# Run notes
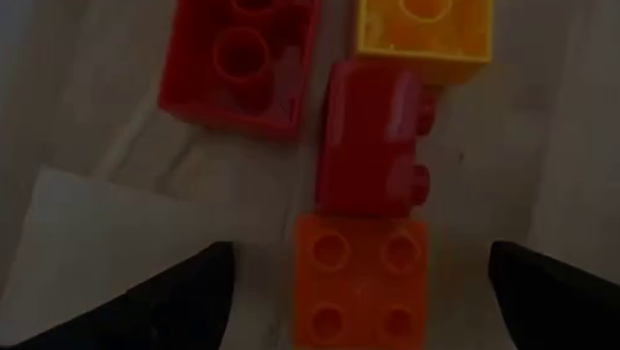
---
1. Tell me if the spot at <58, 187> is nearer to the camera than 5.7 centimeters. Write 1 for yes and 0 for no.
0
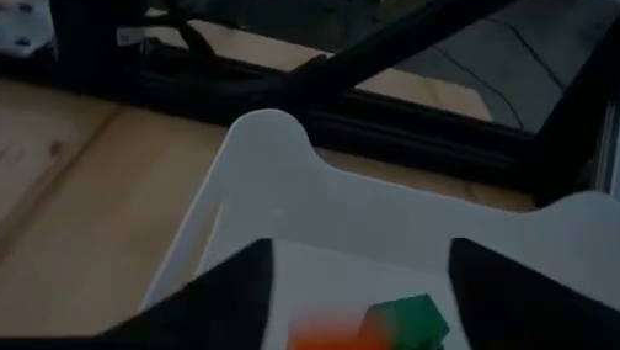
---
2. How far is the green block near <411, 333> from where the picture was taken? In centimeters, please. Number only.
16.2
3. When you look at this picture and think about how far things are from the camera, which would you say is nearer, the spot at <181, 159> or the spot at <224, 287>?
spot at <224, 287>
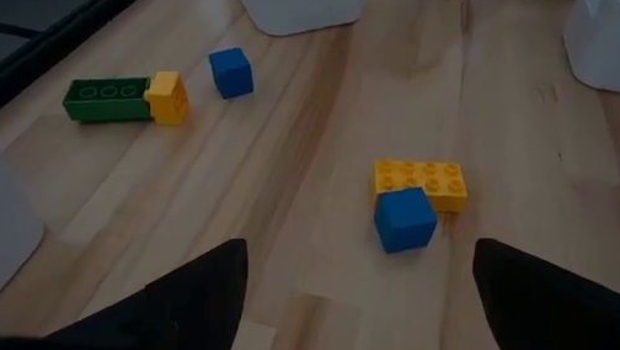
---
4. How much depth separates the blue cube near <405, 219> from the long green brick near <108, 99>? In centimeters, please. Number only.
9.1
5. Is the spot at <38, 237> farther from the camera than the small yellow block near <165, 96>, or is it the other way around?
small yellow block near <165, 96>
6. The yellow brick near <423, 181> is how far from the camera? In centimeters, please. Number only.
27.8
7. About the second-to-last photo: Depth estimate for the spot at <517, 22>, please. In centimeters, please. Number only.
329.5
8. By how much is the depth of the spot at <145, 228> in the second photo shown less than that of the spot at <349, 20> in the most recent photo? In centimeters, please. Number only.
23.9
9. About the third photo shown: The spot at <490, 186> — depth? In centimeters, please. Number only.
30.1
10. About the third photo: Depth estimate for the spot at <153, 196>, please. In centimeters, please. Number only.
29.3
